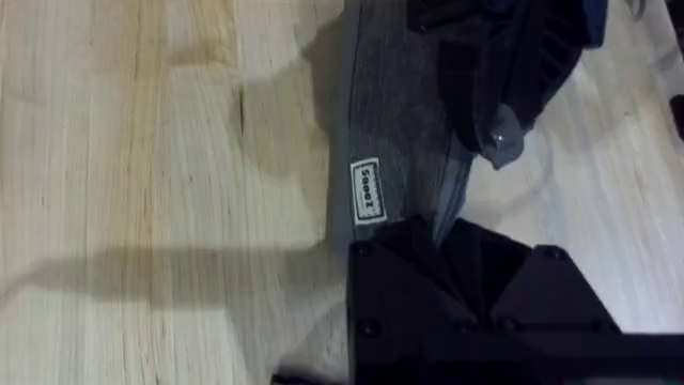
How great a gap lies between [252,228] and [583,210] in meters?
0.267

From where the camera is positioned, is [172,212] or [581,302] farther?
[172,212]

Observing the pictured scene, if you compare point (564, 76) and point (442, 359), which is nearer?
point (442, 359)

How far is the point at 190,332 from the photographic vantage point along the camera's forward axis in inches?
8.86

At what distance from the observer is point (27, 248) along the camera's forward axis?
213 mm

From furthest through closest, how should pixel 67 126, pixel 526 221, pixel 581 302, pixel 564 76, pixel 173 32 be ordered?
pixel 526 221, pixel 173 32, pixel 67 126, pixel 564 76, pixel 581 302

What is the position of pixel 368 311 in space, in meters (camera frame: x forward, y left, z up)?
(0.133, -0.010, -0.039)

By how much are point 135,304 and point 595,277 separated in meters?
0.332

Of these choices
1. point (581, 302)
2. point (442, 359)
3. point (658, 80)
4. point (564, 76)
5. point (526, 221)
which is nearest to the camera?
point (442, 359)

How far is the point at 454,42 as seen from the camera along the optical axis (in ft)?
0.559

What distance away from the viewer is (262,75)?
27.4 cm

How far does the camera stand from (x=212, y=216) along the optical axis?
0.243 meters

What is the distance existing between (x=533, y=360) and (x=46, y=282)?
9.36 inches

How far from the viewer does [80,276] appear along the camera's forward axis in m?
0.217

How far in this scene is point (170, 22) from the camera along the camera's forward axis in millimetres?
265

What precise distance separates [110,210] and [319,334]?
0.145 m

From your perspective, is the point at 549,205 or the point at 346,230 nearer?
the point at 346,230

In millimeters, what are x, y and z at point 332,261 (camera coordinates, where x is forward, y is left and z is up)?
(257, 4, -43)

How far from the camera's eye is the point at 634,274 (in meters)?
0.320

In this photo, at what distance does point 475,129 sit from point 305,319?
15.0 centimetres

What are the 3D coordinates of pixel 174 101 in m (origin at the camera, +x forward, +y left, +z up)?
(0.254, 0.107, 0.062)

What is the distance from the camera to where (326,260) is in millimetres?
256

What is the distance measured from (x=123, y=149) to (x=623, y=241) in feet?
1.266
